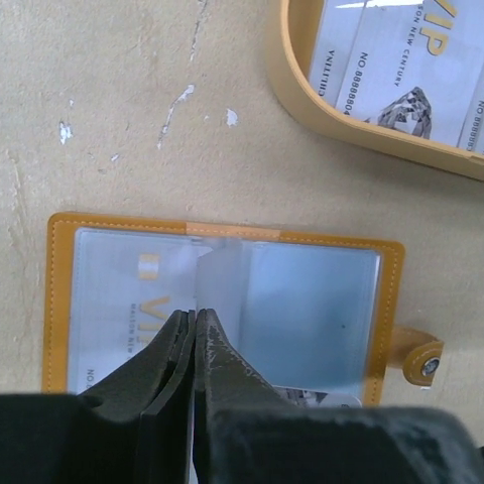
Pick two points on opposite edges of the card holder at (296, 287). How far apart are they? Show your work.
Real size ≈ 16.2 cm
Edges: (46, 301), (392, 316)
Size in the image = √((392 - 46)² + (316 - 301)²) = 346 px
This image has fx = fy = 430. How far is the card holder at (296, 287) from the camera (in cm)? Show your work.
Distance from the camera = focal length · real size / size in the image = 430 · 16.2 / 346 = 20.1 cm
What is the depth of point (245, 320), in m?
0.200
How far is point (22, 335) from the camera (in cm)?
19.3
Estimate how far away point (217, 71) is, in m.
0.185
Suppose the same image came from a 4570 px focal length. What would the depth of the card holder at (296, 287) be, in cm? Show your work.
Distance from the camera = focal length · real size / size in the image = 4570 · 16.2 / 346 = 214.0 cm
